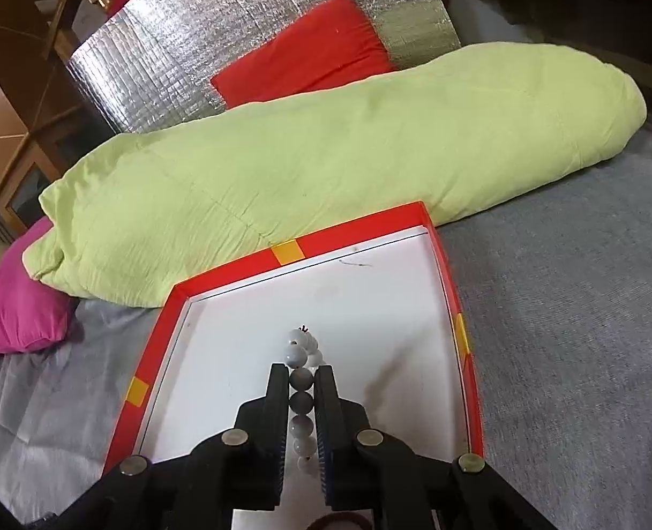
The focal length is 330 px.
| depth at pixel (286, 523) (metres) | 0.136 |
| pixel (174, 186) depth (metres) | 0.304 |
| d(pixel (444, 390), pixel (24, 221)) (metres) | 1.260 |
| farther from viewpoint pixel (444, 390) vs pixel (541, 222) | pixel (541, 222) |
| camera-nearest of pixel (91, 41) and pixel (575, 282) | pixel (575, 282) |
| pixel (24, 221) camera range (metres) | 0.763 |
